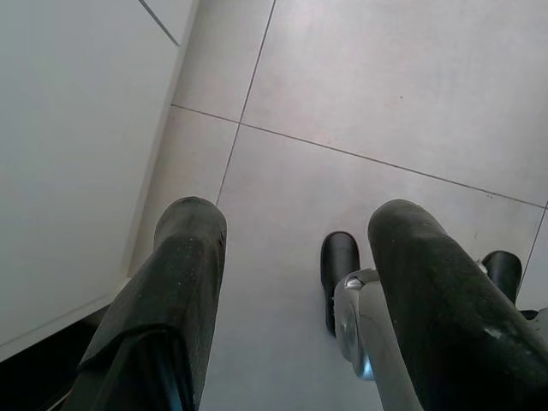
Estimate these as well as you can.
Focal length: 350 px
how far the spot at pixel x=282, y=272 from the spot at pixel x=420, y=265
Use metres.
Roughly 0.593 metres.

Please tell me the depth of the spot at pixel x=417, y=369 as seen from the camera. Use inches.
Roughly 2.8 inches.

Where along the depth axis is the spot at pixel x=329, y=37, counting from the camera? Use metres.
Roughly 0.641 metres.

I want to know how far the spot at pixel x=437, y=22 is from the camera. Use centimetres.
Roughly 62.6 centimetres.

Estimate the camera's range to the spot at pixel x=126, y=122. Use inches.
Roughly 19.1 inches.

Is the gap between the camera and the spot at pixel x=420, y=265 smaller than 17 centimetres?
Yes.

